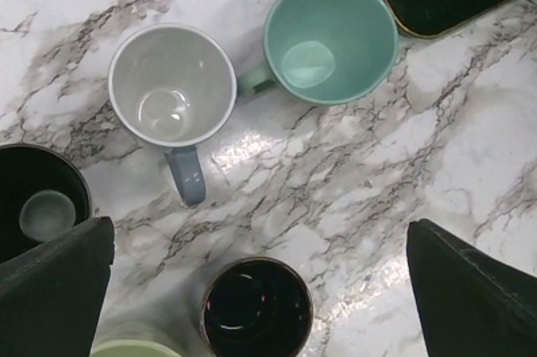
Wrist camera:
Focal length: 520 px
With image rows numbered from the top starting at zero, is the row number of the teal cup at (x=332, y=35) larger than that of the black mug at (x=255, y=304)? no
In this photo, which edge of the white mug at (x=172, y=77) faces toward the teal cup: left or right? right
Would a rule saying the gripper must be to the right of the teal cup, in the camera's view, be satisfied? no
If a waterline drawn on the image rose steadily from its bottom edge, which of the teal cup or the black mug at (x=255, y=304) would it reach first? the black mug
